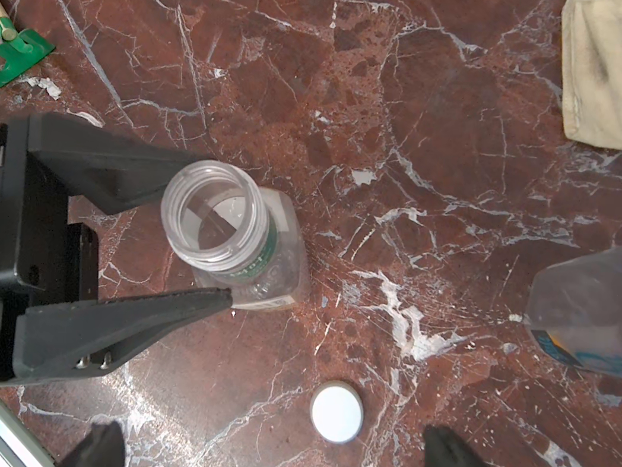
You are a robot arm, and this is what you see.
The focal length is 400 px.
How long is a straight line from the fingertips to the white cap near <336, 407>?
[a] 91 cm
[b] 46 cm
[c] 12 cm
[d] 23 cm
Answer: [d] 23 cm
